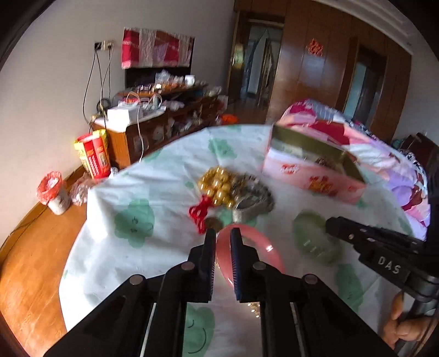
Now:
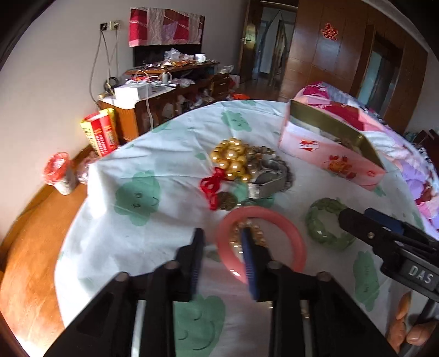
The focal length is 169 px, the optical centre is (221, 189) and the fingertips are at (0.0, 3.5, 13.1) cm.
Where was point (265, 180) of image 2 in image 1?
[247, 205]
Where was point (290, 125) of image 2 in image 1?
[271, 151]
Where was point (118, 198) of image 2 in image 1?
[117, 223]
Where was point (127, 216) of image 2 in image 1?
[126, 240]
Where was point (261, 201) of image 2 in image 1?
[244, 224]
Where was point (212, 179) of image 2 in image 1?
[199, 206]
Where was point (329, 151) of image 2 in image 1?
[309, 173]
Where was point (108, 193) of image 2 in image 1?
[107, 219]
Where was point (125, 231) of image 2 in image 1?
[124, 253]
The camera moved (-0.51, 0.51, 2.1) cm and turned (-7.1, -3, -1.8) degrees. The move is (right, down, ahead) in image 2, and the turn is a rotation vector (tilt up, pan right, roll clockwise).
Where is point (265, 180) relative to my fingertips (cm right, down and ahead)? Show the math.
Match in image 1: (247, 205)
Lens distortion: small
With the camera's turn undone = (247, 205) rotated by (7.1, 3, 1.8) degrees = (256, 185)
Disparity in x = 256 - 265 = -9 px, too small to triangulate
Depth ≈ 16.1 cm
Right of the camera = (x - centre x) × depth / focal length = (265 - 221) × 16.1 / 169 = 4.2 cm
Down from the camera = (y - centre y) × depth / focal length = (180 - 189) × 16.1 / 169 = -0.9 cm
From the fingertips = (right, down, depth) - fingertips = (4.2, -0.9, 16.1) - (0.0, 3.5, 13.1) = (4.2, -4.4, 3.0) cm
Would the fingertips close on that exact spot? no
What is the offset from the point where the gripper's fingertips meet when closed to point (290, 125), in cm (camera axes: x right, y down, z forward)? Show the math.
Match in image 1: (271, 151)
Lens distortion: too large to triangulate
Depth ≈ 20.7 cm
Right of the camera ≈ 9.6 cm
Down from the camera ≈ -8.8 cm
From the fingertips = (right, down, depth) - fingertips = (9.6, -8.8, 20.7) - (0.0, 3.5, 13.1) = (9.6, -12.3, 7.6) cm
Would the fingertips close on that exact spot? no
